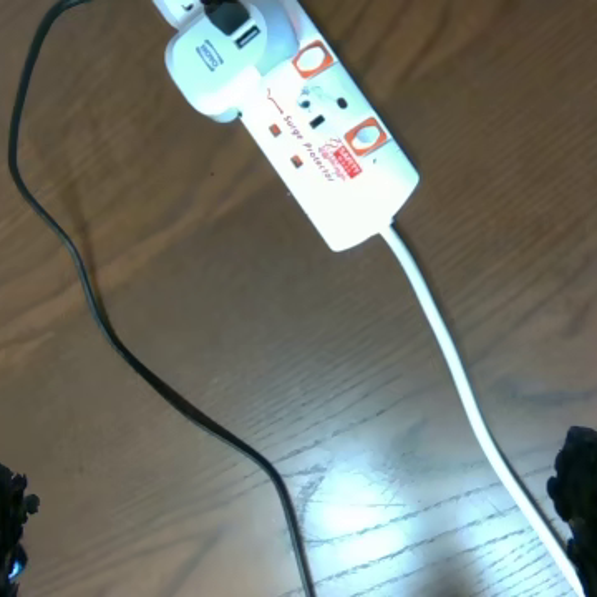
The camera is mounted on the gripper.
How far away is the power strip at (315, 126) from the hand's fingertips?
253 mm.
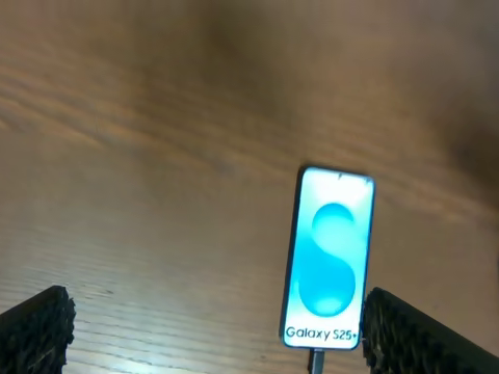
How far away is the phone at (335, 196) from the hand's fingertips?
235 mm.
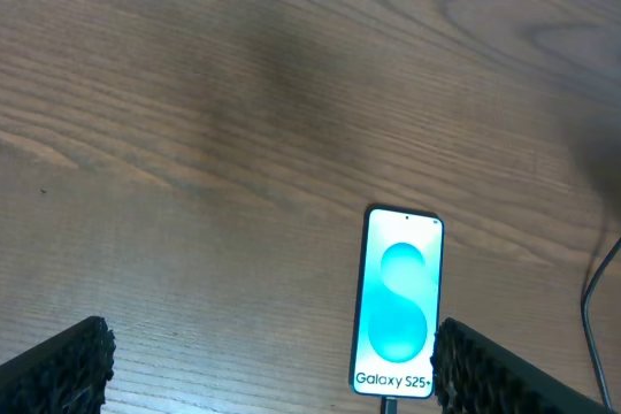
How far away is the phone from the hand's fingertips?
253 mm.
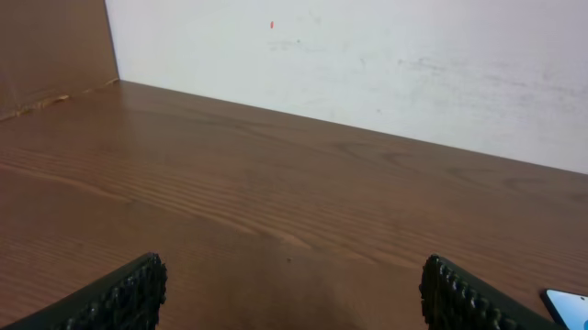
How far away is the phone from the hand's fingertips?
345 mm.
